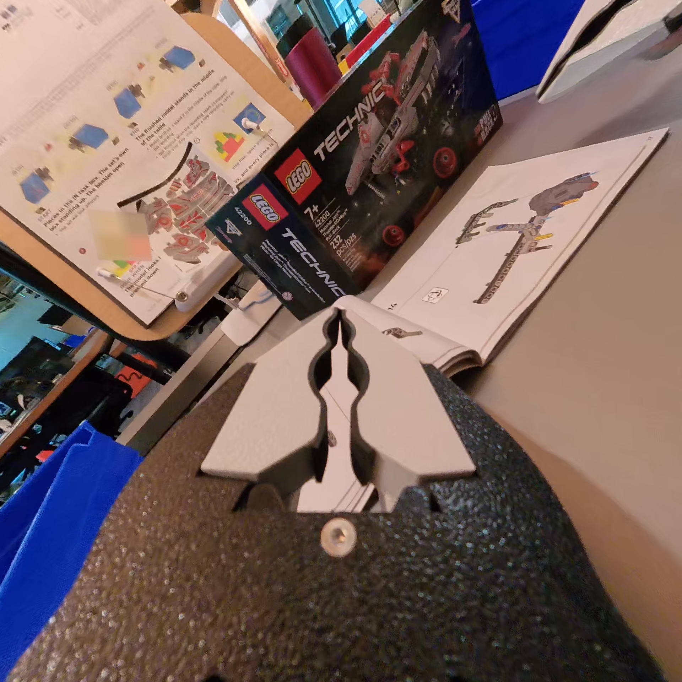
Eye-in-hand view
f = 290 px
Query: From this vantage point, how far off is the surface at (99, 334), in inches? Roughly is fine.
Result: 61 in.
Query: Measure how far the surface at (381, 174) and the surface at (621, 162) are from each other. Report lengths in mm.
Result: 171 mm.
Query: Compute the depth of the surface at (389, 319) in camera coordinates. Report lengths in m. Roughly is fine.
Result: 0.20 m.
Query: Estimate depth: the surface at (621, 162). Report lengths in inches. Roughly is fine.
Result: 7 in.
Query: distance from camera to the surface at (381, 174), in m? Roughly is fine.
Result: 0.27 m.
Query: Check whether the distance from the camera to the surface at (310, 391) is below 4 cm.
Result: No.
